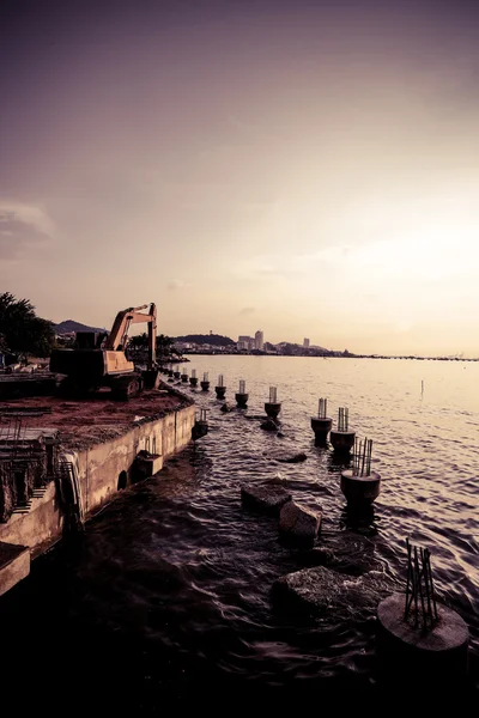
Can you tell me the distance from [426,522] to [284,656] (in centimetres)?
910

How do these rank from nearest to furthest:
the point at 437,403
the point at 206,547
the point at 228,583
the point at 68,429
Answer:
the point at 228,583
the point at 206,547
the point at 68,429
the point at 437,403

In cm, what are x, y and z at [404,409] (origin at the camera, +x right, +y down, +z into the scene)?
(2141, 662, 4844)

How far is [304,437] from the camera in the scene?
95.4 feet

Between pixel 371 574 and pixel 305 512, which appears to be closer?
pixel 371 574

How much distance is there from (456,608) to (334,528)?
4.50m

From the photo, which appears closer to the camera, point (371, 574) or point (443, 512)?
point (371, 574)

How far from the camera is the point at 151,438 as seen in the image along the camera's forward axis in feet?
55.8

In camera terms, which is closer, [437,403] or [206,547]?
[206,547]

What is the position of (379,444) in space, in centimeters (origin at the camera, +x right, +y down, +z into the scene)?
(1015, 623, 2709)

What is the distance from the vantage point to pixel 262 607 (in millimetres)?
8211

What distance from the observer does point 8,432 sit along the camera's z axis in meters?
11.4

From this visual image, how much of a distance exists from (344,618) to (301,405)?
42.5 metres

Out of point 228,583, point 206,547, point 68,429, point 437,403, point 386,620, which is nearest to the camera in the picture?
point 386,620

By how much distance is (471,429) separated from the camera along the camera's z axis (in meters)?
35.6

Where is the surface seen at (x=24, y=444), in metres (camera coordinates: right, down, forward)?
(-5.45, 2.17, 9.44)

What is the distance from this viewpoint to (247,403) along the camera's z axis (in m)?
47.9

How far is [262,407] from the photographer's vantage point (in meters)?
44.4

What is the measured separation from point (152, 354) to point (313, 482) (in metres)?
18.2

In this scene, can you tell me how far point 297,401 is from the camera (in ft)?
177

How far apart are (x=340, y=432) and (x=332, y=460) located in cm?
183

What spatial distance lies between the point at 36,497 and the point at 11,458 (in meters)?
1.12

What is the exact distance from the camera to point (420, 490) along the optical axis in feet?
56.5
